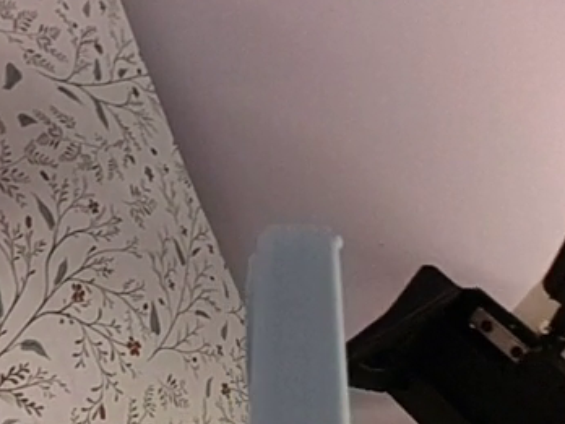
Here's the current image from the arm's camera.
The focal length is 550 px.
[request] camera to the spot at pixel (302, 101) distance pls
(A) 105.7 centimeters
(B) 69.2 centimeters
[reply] B
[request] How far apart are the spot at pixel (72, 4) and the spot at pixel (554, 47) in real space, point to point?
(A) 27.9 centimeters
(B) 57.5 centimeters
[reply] B
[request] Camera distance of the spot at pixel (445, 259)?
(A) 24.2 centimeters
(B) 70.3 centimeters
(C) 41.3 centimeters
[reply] B
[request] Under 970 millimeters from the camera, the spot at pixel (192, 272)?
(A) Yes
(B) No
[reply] A
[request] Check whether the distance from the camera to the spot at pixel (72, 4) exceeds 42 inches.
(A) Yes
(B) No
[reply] B
